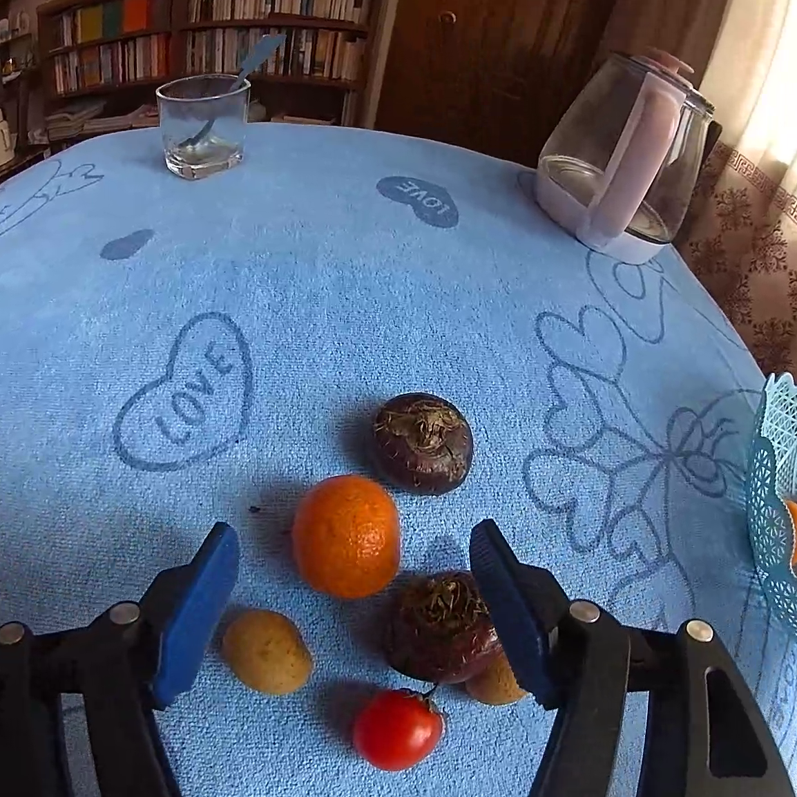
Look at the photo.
Input: Give me the depth of the cherry tomato at pixel (398, 726). Report lengths in cm. Round it.
Output: About 10 centimeters.
Input: Give me the depth of the tangerine at pixel (344, 533). Report lengths in cm. Round it.
Output: About 12 centimeters.
Input: Give me the depth of the dark brown round fruit at pixel (421, 436). Report lengths in cm. Round it.
Output: About 15 centimeters.
Input: More than 6 centimeters wide: is that true of the tangerine at pixel (344, 533)?
Output: No
